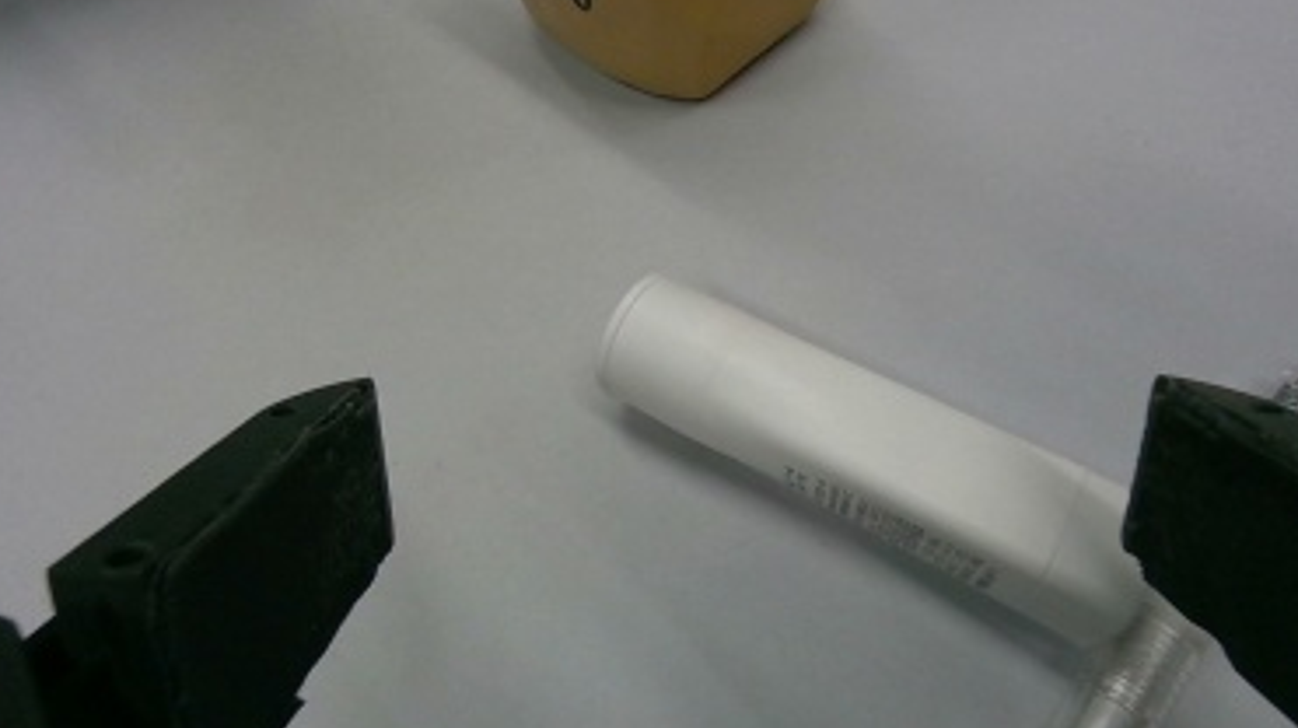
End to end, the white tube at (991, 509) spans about 9 centimeters.
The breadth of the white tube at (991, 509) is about 2 centimeters.
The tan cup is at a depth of 16 centimeters.
